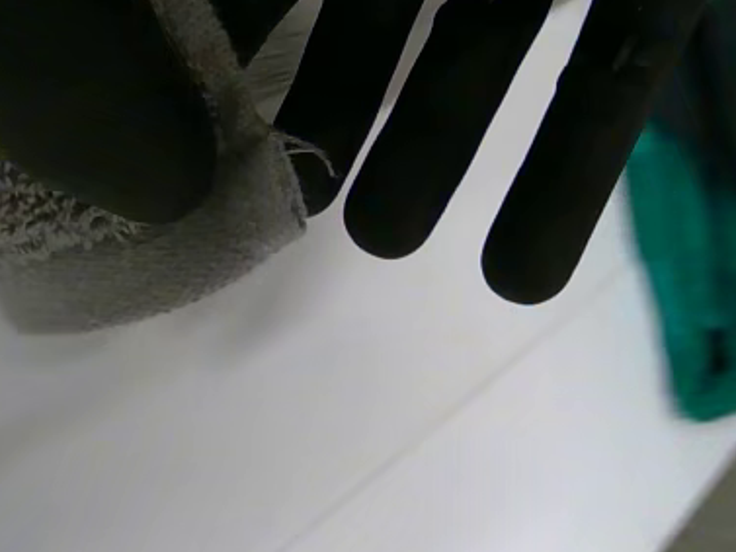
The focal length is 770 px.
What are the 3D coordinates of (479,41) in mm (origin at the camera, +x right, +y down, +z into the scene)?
(18, -39, 130)

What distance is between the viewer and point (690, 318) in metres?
0.357

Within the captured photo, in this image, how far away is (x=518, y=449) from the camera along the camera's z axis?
0.971ft

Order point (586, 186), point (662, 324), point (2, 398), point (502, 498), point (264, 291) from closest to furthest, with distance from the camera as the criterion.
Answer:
point (586, 186)
point (2, 398)
point (264, 291)
point (502, 498)
point (662, 324)

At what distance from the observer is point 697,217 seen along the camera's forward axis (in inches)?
13.62

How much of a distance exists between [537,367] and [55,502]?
7.38 inches

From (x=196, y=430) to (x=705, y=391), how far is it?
0.249 m

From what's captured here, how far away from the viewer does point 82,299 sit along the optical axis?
0.178 metres

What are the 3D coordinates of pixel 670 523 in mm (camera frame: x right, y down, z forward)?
(135, 112, 359)

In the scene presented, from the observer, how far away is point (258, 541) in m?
0.224

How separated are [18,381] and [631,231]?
264 millimetres

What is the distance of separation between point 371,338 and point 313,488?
51 mm

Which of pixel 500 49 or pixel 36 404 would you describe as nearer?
pixel 500 49

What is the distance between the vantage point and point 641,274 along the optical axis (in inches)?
13.88

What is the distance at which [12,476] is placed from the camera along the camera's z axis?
18.0 centimetres

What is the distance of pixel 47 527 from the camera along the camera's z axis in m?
0.185

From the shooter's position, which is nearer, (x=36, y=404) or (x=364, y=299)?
(x=36, y=404)

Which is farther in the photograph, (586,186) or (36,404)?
(36,404)

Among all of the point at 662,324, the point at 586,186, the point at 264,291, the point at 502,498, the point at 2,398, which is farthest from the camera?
the point at 662,324

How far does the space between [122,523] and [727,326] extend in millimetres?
272

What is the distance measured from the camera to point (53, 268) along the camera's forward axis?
0.174 meters

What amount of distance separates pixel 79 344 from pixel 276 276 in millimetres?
63

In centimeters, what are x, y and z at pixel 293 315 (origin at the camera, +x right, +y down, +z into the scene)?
(-2.3, 1.2, 23.3)
